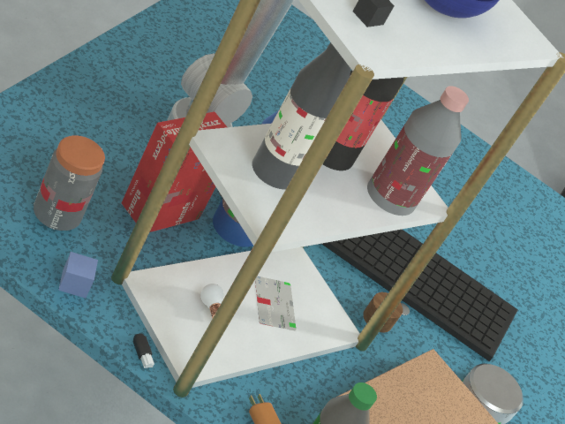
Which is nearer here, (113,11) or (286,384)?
(286,384)

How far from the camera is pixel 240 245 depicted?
1713mm

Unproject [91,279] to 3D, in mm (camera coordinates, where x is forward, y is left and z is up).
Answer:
(1509, 240, -85)

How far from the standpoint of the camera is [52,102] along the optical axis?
1.768 meters

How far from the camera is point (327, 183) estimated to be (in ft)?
4.740

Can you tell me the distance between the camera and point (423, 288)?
178.5cm

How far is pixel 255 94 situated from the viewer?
6.515ft

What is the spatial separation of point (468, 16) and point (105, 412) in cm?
140.4

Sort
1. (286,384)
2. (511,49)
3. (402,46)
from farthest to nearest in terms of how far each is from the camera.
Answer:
(286,384) > (511,49) > (402,46)

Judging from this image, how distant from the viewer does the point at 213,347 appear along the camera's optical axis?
4.664ft

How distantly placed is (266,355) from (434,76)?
2.393 meters

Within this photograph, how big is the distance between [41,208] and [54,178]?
58 mm

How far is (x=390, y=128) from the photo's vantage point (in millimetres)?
2074

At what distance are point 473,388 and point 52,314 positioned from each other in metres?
0.582

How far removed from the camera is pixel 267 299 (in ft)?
5.398

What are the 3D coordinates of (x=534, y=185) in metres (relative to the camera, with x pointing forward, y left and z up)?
(2.131, -0.446, 0.048)
